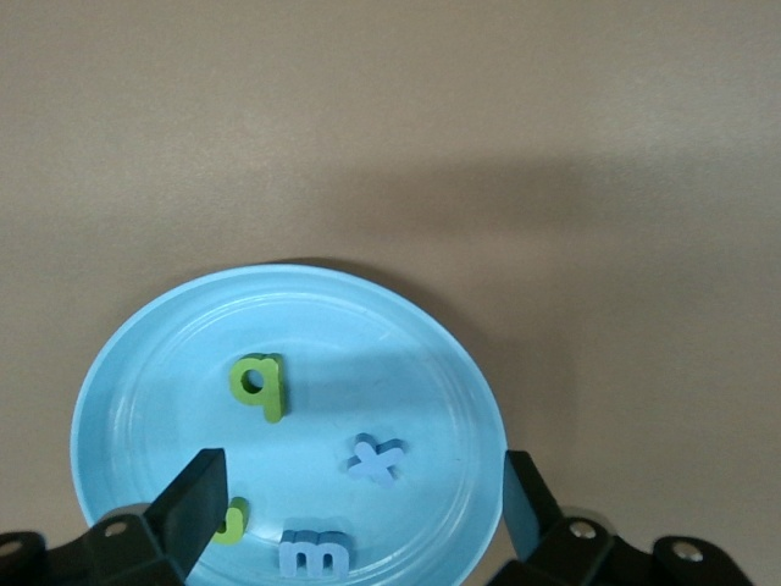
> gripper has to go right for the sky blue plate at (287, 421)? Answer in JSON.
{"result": false}
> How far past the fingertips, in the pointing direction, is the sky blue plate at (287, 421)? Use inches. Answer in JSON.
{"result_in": 2.7}
